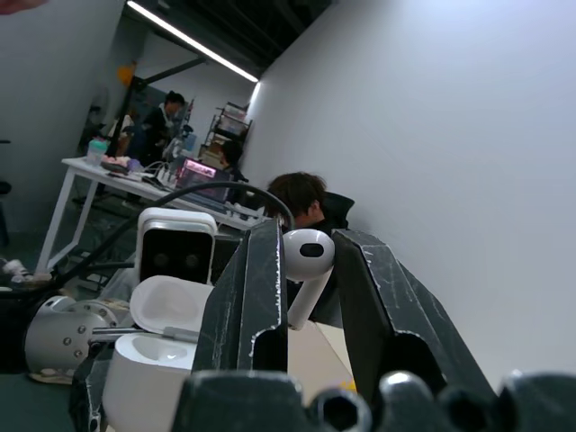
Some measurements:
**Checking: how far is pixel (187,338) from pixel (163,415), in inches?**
1.6

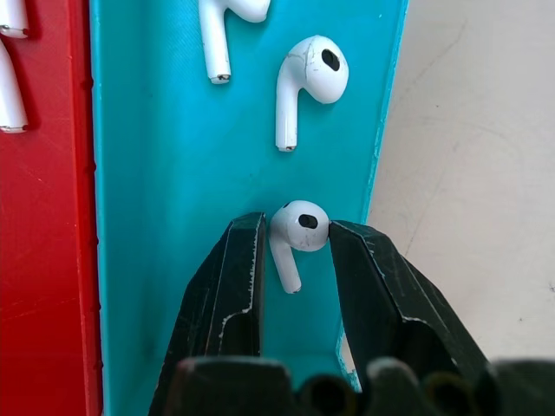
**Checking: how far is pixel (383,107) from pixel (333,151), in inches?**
0.8

